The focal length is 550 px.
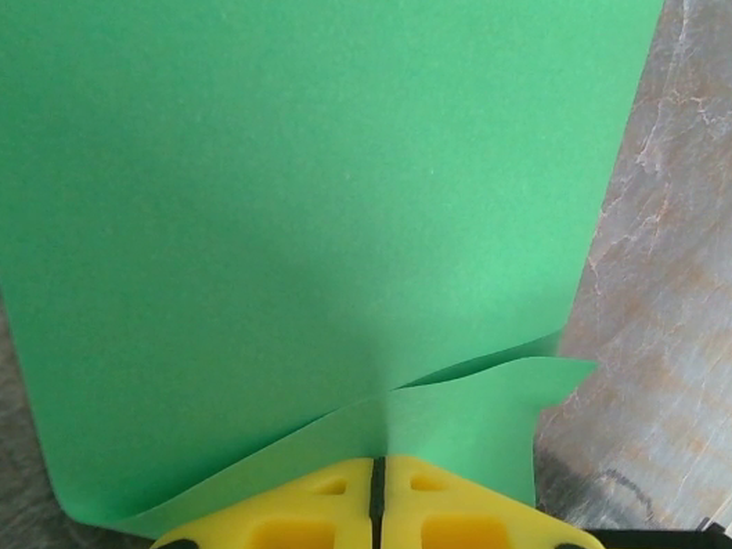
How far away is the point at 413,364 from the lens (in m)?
0.089

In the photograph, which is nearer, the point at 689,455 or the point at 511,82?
the point at 511,82

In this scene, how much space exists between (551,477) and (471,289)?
0.299 feet

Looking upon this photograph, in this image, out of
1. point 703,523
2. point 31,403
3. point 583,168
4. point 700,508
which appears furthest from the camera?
point 703,523

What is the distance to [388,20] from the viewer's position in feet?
0.203

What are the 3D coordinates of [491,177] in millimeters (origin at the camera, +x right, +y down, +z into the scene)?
(20, -15, 85)

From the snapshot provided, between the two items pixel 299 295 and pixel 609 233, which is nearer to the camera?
pixel 299 295

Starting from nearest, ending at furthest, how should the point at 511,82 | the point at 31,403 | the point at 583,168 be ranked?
the point at 31,403 < the point at 511,82 < the point at 583,168

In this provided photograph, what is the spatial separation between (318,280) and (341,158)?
15mm

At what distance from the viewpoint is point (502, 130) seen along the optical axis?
0.083 meters

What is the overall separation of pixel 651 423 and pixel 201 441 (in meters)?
0.192

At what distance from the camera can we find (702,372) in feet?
0.748

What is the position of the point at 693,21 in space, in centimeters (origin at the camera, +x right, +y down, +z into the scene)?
(6.6, -5.1, 10.9)

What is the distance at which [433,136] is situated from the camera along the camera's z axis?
2.89 inches

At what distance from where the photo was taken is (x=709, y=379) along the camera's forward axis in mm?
243

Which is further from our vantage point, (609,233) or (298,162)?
(609,233)

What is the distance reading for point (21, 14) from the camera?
0.133ft

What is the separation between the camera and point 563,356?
0.418 feet

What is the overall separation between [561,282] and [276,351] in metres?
0.068

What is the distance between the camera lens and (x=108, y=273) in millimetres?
52

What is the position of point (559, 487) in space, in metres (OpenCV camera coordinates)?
(0.059, 0.064, 0.163)

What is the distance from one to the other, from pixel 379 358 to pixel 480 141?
0.117ft

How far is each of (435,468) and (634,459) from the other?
0.162 m
